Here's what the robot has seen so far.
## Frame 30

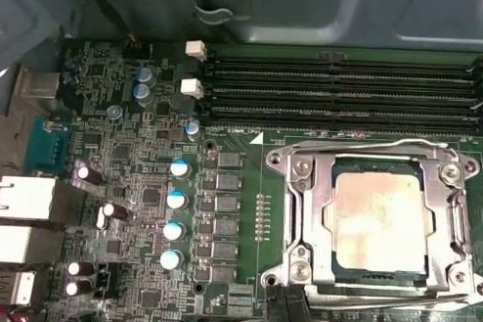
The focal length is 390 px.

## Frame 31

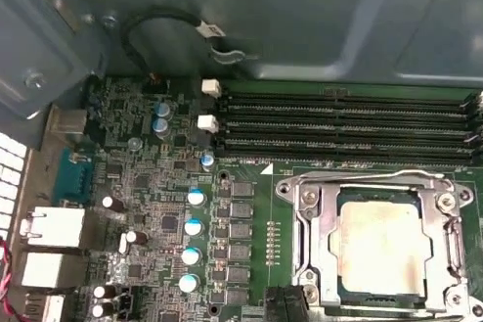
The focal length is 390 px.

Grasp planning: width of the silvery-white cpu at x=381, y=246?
About 49 mm.
